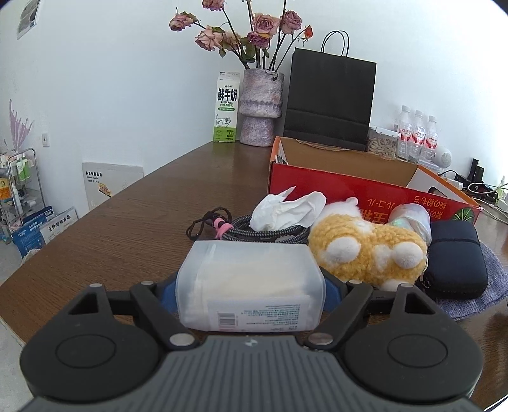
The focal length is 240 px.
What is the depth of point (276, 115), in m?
0.667
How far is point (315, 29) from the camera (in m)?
0.599
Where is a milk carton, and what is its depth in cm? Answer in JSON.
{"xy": [226, 108], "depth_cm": 68.6}
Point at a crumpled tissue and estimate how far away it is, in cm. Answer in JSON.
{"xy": [286, 209], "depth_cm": 21.2}
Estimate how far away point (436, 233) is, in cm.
21.1
